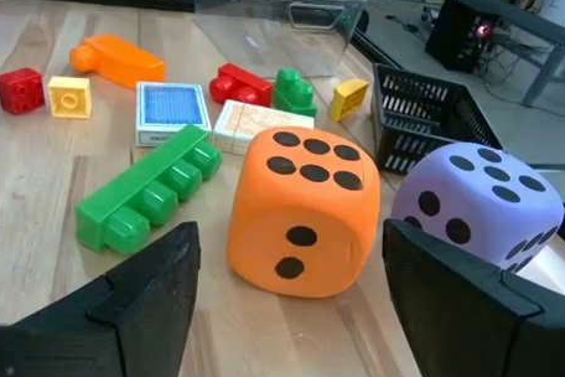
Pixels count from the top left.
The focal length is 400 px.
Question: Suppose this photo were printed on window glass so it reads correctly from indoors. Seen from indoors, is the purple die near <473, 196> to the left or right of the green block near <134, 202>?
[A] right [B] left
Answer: [A]

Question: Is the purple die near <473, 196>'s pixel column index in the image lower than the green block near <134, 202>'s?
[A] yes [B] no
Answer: [B]

